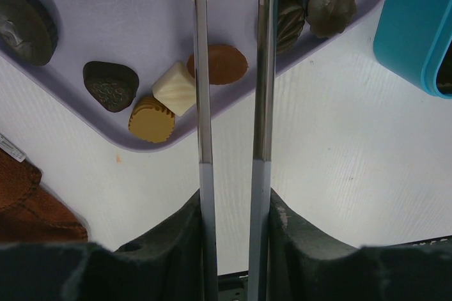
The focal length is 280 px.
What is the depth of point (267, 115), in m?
0.10
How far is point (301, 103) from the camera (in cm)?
21.9
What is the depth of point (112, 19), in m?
0.16
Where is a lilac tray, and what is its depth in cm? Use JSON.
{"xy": [134, 33], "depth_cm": 16.6}
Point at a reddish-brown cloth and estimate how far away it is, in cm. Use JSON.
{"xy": [14, 213], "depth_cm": 22.7}
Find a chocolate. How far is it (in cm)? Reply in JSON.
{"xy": [112, 80], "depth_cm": 16.7}
